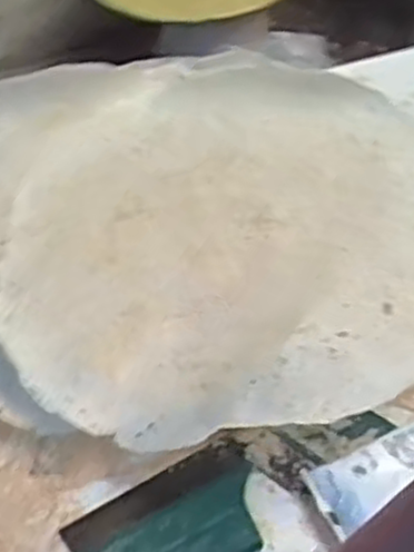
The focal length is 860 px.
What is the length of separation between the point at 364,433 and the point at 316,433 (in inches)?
1.86

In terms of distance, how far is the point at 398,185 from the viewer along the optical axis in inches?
42.91

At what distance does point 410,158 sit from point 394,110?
0.082 m

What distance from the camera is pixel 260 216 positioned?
108.8 centimetres

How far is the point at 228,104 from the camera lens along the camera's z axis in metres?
1.171

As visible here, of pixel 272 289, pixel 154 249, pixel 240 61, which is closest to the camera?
pixel 272 289

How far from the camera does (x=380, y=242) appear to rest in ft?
3.277

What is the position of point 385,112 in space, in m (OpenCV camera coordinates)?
(0.239, -0.219, 1.158)

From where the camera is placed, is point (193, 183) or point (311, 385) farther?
point (193, 183)

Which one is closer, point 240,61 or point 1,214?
point 1,214

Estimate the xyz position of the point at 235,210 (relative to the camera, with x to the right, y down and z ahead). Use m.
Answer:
(0.036, -0.084, 1.102)

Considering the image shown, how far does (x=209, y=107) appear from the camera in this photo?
3.863 feet

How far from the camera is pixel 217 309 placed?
97.1 cm

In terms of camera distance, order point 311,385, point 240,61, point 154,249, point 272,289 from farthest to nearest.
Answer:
point 240,61, point 154,249, point 272,289, point 311,385

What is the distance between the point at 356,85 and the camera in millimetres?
1178

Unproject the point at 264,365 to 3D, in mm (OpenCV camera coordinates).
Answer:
(58, 90, 875)

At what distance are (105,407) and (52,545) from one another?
0.467 feet

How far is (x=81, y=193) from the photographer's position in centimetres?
113.2

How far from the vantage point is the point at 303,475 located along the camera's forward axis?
85.9 cm

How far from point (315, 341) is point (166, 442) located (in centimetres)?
18.5

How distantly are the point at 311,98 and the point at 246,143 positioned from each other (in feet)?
0.370

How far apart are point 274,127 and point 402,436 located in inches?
18.43
